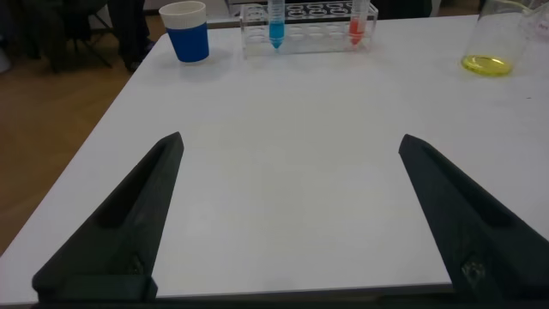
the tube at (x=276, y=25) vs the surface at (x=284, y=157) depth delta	0.17 m.
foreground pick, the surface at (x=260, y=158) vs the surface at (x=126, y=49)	The surface at (x=260, y=158).
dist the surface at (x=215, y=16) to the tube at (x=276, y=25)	1.75 m.
